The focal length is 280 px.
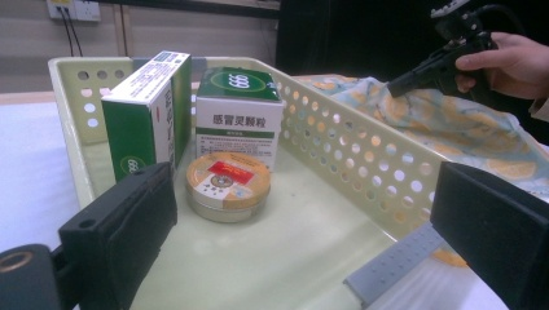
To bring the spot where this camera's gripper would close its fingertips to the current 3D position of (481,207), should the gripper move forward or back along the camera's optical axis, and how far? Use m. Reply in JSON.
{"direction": "back", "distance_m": 0.038}

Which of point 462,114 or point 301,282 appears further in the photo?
point 462,114

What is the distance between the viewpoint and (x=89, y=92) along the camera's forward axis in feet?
0.881

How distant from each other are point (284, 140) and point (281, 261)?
0.161m

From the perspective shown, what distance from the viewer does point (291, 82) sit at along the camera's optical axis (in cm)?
30.4

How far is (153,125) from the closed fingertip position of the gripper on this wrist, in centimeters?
11.2

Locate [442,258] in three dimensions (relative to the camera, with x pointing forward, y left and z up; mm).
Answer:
(226, -136, -84)

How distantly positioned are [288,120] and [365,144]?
0.104 meters

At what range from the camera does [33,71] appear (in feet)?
3.758

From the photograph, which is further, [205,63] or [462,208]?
[205,63]

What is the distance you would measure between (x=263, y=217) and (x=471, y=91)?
0.372 meters

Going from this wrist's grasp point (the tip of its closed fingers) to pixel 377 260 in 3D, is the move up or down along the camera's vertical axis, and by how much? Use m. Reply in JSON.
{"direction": "down", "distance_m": 0.033}

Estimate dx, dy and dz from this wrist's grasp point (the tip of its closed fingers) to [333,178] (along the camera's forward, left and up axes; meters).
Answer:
(0.165, -0.049, -0.016)

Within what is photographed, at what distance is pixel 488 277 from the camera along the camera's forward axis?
0.074m

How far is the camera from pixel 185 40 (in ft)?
4.939

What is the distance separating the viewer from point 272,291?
7.11 inches

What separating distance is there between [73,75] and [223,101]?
0.141 metres

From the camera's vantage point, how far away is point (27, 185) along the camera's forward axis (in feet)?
0.739

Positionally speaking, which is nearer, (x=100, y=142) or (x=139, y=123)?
(x=139, y=123)

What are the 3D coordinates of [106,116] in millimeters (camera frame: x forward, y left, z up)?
(168, 101, 23)

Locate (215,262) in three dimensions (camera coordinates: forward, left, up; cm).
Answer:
(19.2, 4.0, -7.4)

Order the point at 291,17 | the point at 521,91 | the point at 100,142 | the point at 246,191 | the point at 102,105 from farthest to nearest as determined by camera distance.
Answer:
the point at 291,17 → the point at 521,91 → the point at 100,142 → the point at 246,191 → the point at 102,105

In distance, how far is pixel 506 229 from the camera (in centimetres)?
6.8

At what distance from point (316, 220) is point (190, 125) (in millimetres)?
177

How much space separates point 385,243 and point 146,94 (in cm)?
21.1

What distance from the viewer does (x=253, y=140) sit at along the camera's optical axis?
0.867 ft

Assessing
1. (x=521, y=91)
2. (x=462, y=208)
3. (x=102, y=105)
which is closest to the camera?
(x=462, y=208)
